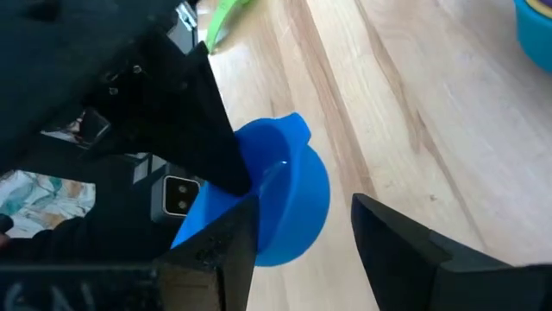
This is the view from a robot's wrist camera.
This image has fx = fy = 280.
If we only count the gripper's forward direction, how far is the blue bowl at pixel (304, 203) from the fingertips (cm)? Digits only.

1.2

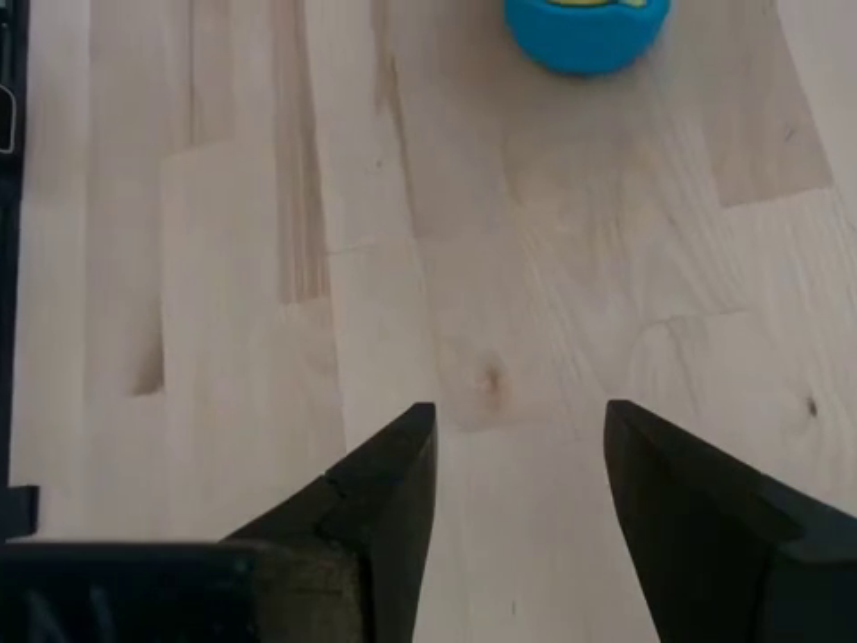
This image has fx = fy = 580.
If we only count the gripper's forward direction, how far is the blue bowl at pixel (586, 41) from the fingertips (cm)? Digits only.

18.0

